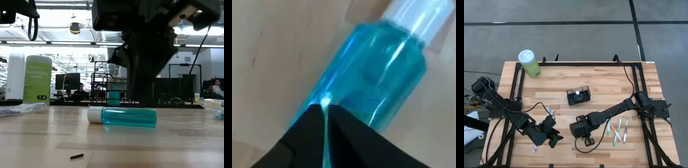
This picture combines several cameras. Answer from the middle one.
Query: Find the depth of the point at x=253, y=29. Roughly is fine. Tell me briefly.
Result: The camera is separated from the point at x=253, y=29 by 134 mm.
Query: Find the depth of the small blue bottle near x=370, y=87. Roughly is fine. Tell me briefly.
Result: The camera is separated from the small blue bottle near x=370, y=87 by 126 mm.
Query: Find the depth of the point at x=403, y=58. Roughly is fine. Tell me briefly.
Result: The camera is separated from the point at x=403, y=58 by 127 mm.
